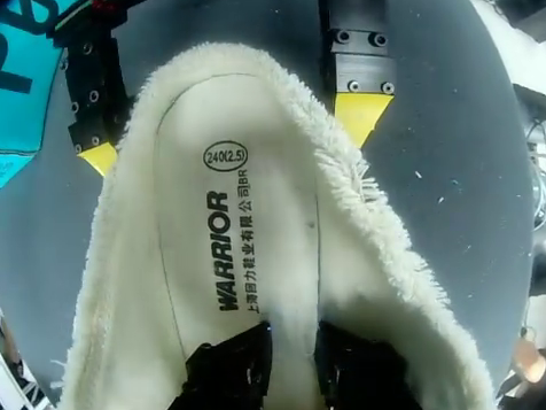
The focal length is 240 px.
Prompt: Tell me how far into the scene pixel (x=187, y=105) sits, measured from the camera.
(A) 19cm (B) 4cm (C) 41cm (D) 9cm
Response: D

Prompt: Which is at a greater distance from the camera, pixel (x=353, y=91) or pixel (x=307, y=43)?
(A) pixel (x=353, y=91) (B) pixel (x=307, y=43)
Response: B

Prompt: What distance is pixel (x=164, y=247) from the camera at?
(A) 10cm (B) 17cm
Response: A

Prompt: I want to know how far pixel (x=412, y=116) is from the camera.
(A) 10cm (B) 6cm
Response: A

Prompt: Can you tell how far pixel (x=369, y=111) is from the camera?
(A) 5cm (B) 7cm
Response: B

